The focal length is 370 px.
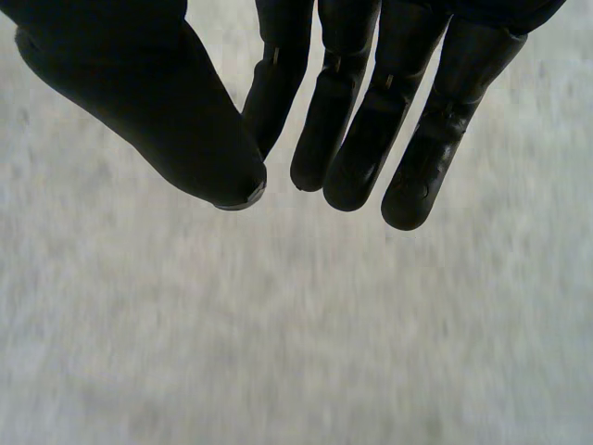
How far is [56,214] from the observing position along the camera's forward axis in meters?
0.450

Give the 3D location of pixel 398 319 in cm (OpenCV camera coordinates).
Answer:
(13.0, 12.3, 44.9)

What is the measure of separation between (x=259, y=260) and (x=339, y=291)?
0.106 meters

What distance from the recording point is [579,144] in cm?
51.4

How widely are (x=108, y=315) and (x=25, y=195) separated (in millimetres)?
188

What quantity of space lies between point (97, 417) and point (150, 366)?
0.075m

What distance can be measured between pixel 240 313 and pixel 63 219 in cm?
24.9

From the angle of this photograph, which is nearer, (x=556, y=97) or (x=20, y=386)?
(x=20, y=386)

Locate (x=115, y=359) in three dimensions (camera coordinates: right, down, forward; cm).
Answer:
(-20.5, 16.1, 41.7)

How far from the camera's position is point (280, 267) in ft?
1.491

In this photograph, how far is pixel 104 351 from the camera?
418mm

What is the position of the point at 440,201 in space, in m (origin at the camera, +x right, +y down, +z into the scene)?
(0.197, -0.024, 0.486)

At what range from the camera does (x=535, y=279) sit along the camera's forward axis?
469 mm

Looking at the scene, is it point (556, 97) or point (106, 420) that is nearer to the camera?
point (106, 420)

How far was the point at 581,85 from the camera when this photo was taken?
21.02 inches

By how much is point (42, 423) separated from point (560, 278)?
2.111 ft

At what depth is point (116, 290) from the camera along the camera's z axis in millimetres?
434

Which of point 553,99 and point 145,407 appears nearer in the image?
point 145,407

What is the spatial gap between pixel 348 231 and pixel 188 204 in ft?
0.681

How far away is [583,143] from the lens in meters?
0.515

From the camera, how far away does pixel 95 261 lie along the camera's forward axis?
441mm
